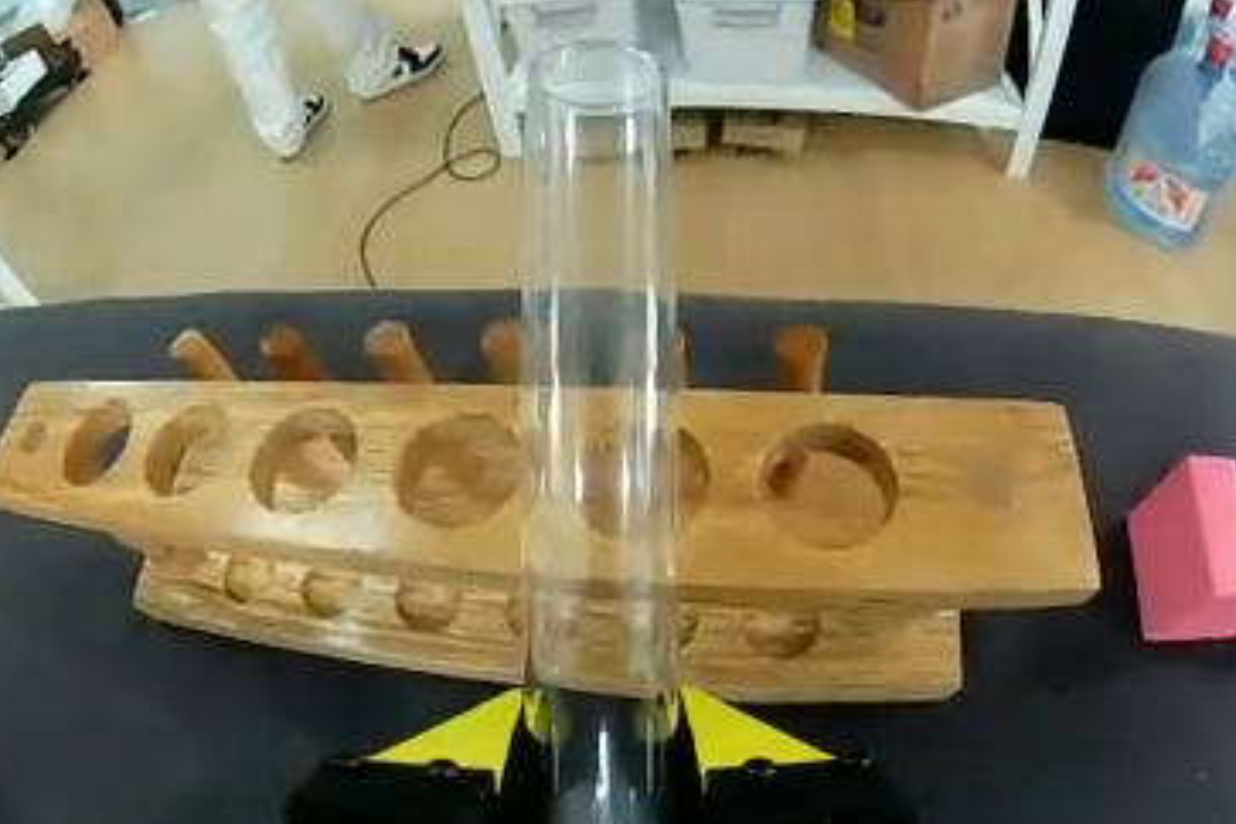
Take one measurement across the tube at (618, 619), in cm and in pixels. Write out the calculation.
Real size ≈ 2.2 cm
Endpoints: (522, 619), (675, 619)
Size in the image = 675 − 522 = 153 px
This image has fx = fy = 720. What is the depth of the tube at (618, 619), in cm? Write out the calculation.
Distance from the camera = focal length × real size / size in the image = 720 × 2.2 / 153 = 10.4 cm
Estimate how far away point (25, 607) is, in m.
0.201
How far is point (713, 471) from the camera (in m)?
0.111
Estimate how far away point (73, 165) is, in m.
2.013
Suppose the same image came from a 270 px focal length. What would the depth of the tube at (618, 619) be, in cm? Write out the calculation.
Distance from the camera = focal length × real size / size in the image = 270 × 2.2 / 153 = 3.9 cm
